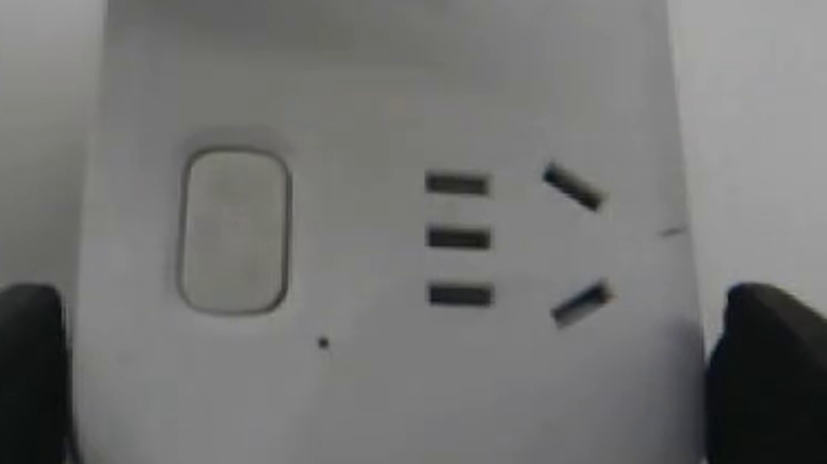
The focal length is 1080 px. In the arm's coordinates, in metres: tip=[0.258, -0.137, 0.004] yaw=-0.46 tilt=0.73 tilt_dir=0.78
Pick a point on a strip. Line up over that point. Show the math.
Strip: at (390, 80)
Going straight down, the gripper lands at: (400, 406)
Offset right in the image ≈ -0.003 m
Offset up in the image ≈ 0.037 m
Image right, in the arm's axes = (cos(yaw), sin(yaw)) = (cos(-0.46), sin(-0.46)) = (0.896, -0.444)
Image up, in the arm's axes = (-sin(yaw), cos(yaw)) = (0.444, 0.896)
Move = offset right × image right + offset up × image up = -0.003 × (0.896, -0.444) + 0.037 × (0.444, 0.896) = (0.014, 0.034) m
Goal = tip + move = (0.258, -0.137) + (0.014, 0.034) = (0.272, -0.103) m
Length of the move = √(0.014² + 0.034²) = 0.037 m
Lined up before moving (within 0.02 m)? 0.037 ≥ 0.02, so no
